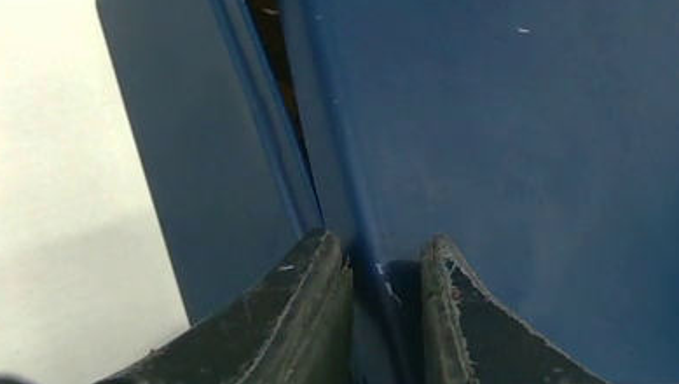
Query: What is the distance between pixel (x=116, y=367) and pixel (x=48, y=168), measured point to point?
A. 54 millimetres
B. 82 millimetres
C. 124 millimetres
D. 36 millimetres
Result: A. 54 millimetres
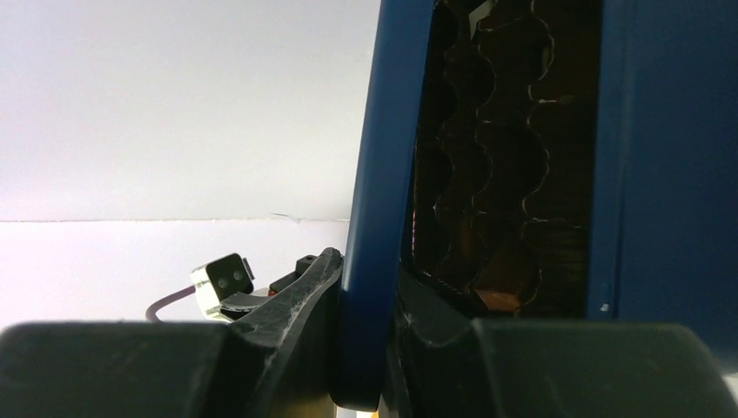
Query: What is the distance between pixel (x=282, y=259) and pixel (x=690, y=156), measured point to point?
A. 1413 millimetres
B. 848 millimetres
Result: B. 848 millimetres
